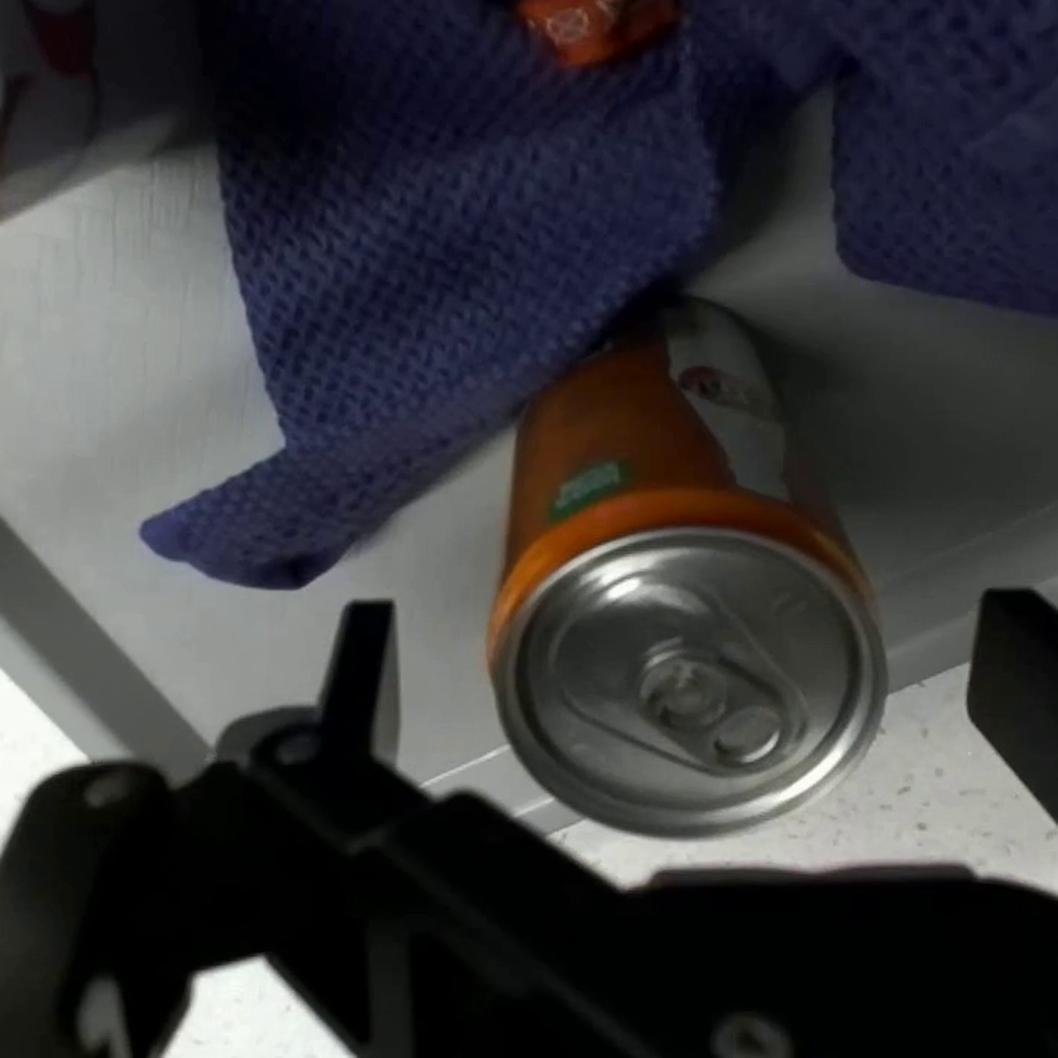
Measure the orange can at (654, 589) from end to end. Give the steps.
Real span ≈ 8.2 cm
Edges: (557, 384), (764, 821)
Span in the image = √((764 − 557)² + (821 − 384)²) = 484 px
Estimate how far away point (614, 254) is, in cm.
20.6
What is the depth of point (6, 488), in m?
0.27
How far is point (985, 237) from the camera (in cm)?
18.7
